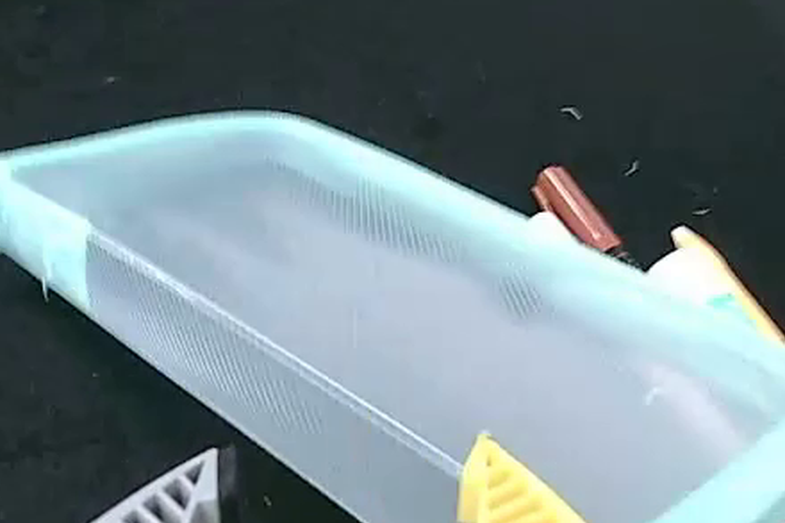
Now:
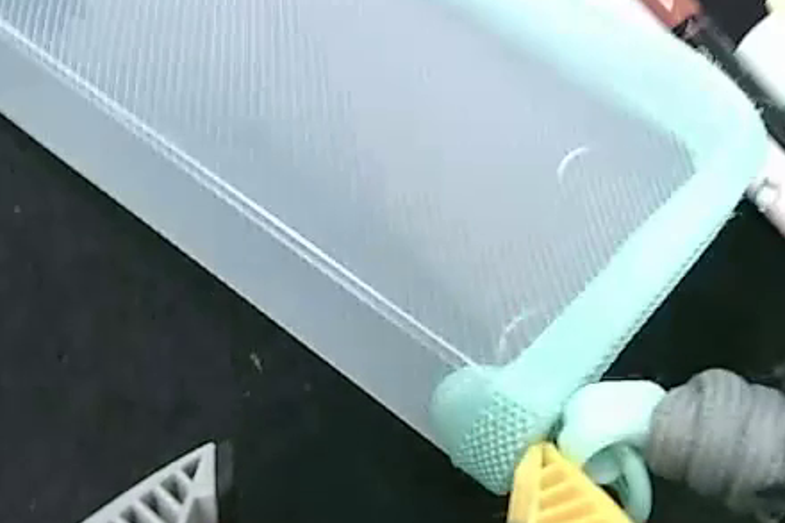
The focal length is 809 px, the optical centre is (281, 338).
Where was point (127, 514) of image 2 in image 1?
on the gripper
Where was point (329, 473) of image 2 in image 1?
out of view
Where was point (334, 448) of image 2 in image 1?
out of view
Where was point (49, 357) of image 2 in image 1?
[112, 492]
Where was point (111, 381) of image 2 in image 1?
hidden
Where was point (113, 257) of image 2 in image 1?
[164, 416]
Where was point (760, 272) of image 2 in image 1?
hidden
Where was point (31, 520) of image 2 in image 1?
out of view
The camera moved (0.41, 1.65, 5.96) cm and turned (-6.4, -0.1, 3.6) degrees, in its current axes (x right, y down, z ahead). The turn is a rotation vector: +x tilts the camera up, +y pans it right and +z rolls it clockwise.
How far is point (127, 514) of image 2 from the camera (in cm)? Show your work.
Match in image 1: it moves with the camera, so can't triangulate
Depth: about 10.5 cm
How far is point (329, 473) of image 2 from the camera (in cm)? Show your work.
Match in image 1: out of view, so can't triangulate
Depth: about 16.7 cm
